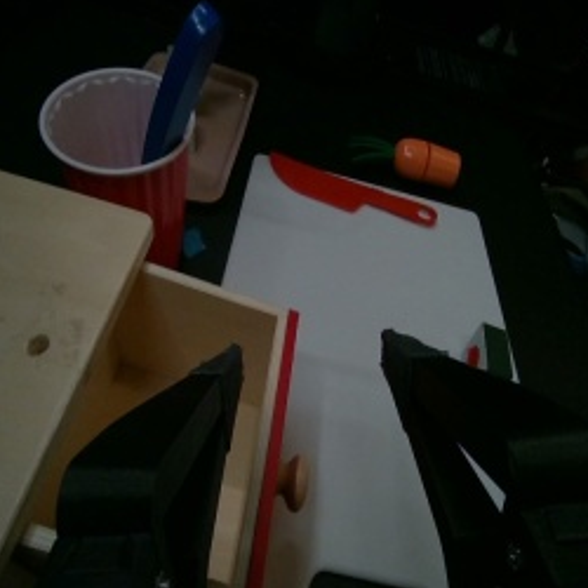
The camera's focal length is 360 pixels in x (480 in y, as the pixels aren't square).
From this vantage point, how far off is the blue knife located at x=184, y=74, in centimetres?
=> 19.5cm.
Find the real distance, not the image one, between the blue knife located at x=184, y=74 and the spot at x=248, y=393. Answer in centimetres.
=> 15.2cm.
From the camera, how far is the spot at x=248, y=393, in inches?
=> 9.7in.
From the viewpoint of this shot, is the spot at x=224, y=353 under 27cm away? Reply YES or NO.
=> YES.
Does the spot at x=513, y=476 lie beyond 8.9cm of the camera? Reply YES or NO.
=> NO.
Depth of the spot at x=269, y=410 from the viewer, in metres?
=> 0.168m.
